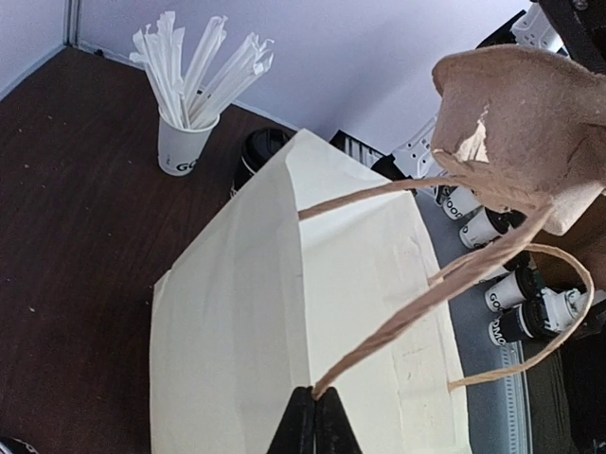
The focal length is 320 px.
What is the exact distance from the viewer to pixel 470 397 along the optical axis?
0.515 metres

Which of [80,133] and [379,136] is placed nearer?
[80,133]

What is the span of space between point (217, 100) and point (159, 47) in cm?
11.2

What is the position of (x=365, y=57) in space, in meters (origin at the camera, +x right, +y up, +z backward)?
(0.111, 0.367, -0.577)

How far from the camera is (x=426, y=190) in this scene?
0.805 metres

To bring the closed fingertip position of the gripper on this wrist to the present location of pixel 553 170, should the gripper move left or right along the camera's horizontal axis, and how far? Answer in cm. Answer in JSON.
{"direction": "right", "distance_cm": 9.3}

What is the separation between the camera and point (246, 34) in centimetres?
54.5

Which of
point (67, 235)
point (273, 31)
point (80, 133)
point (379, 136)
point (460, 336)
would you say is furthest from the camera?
point (379, 136)

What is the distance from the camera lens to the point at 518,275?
0.623 m

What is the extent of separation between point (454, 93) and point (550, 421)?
3.134ft

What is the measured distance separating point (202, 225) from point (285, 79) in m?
0.386

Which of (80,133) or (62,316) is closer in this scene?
(62,316)

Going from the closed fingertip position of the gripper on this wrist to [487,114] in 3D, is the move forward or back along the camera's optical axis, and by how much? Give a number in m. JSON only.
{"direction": "forward", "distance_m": 0.022}

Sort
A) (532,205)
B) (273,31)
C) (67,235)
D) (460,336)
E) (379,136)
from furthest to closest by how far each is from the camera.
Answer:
(379,136) > (460,336) > (273,31) > (67,235) > (532,205)

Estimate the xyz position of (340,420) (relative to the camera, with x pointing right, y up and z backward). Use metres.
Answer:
(0.007, -0.046, -0.071)

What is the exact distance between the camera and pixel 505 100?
0.106m

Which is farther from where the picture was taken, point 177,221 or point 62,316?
point 177,221

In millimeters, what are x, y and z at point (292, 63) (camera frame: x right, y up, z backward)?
(-41, 361, -599)

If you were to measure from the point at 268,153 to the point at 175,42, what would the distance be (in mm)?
194

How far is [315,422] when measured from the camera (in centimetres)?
7.4

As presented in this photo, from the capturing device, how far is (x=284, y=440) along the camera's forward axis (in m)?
0.063

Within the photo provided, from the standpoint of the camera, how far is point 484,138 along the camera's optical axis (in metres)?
0.118

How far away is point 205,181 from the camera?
489 millimetres

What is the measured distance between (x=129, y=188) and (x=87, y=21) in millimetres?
488

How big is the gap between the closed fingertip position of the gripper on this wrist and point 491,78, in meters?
0.144

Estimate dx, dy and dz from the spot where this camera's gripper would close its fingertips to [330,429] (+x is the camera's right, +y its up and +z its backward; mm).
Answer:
(4, 7, 27)

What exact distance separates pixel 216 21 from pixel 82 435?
0.537 m
